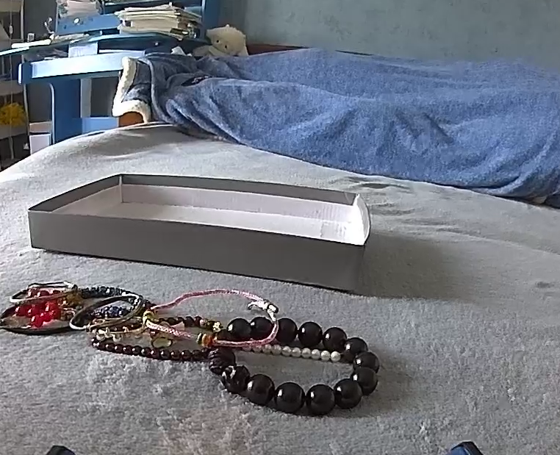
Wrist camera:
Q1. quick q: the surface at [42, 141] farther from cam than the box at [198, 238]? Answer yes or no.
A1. Yes.

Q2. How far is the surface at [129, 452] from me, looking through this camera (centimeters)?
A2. The depth is 15.4 cm.

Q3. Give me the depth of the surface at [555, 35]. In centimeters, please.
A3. Roughly 157.6 cm.

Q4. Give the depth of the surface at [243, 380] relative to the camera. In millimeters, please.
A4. About 203 mm from the camera.

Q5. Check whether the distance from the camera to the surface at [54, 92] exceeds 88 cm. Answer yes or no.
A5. Yes.

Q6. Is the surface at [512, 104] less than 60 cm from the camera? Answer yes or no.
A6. No.

